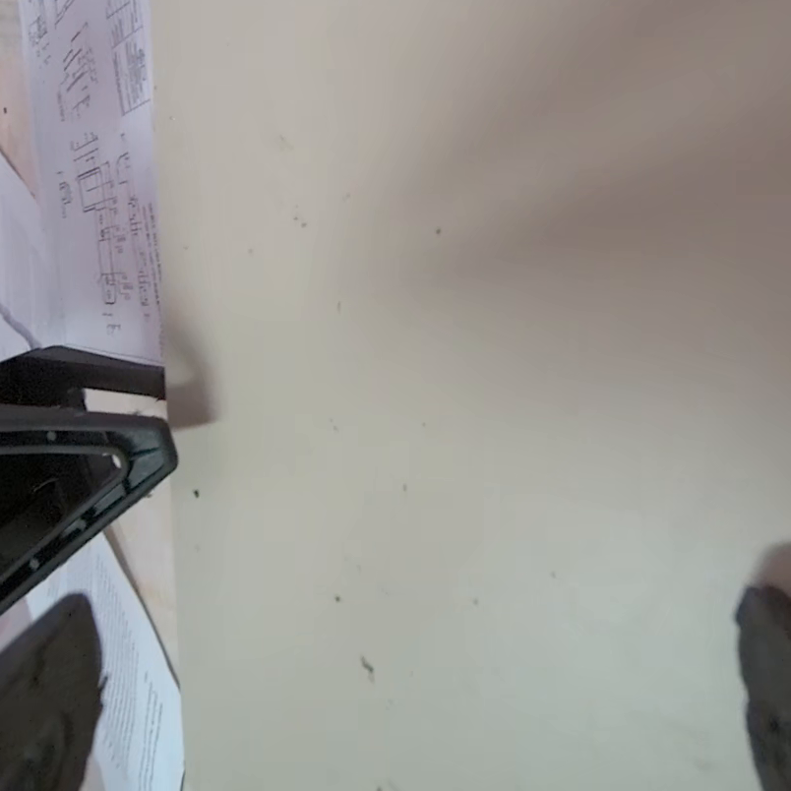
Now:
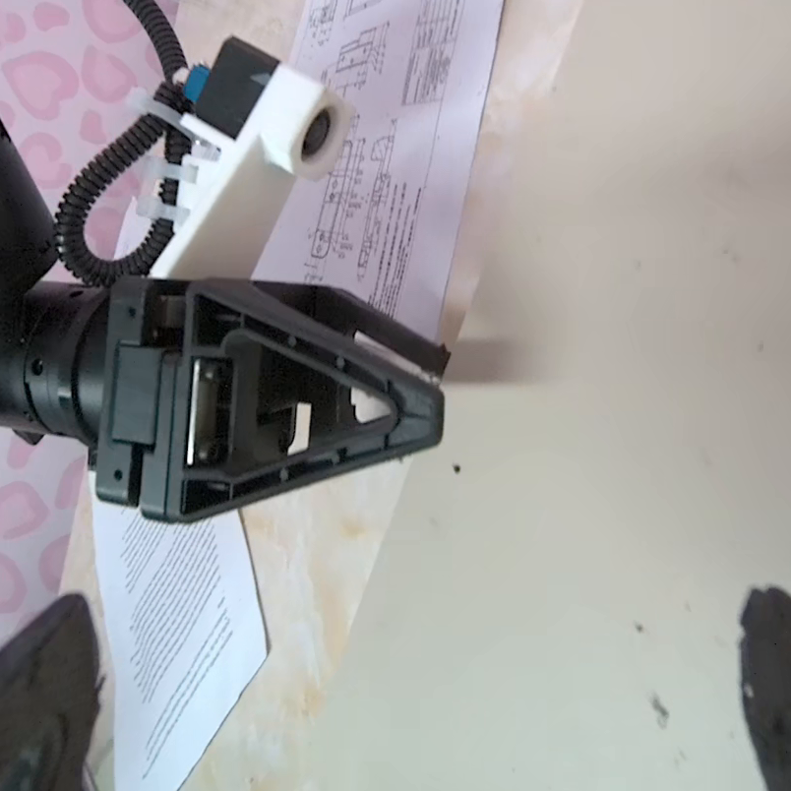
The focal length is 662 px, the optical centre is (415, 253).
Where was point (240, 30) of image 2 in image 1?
out of view
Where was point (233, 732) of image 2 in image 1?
out of view
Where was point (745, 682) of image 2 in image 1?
on the gripper
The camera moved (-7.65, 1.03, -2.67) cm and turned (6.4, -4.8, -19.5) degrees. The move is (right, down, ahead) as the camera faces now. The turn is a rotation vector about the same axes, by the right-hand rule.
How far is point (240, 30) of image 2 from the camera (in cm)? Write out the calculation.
Match in image 1: out of view, so can't triangulate
Estimated depth ≈ 56.6 cm
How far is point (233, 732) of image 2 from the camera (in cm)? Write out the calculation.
Match in image 1: out of view, so can't triangulate
Estimated depth ≈ 33.6 cm
